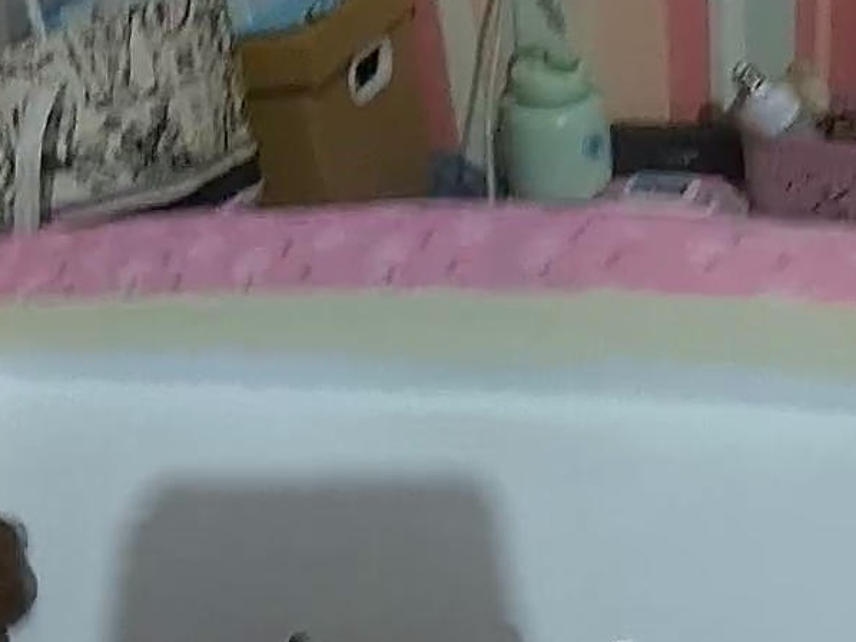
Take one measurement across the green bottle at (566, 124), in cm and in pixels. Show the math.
Actual size ≈ 11.4 cm
Edges: (498, 124), (609, 124)
Size in pixels = 609 - 498 = 111 px
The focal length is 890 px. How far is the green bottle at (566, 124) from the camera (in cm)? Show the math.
Distance from the camera = focal length × actual size / size in pixels = 890 × 11.4 / 111 = 91.4 cm
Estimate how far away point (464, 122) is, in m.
0.961
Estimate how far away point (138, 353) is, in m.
0.268
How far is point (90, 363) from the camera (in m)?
0.274
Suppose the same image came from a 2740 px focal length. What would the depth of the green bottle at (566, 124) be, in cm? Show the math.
Distance from the camera = focal length × actual size / size in pixels = 2740 × 11.4 / 111 = 281.4 cm
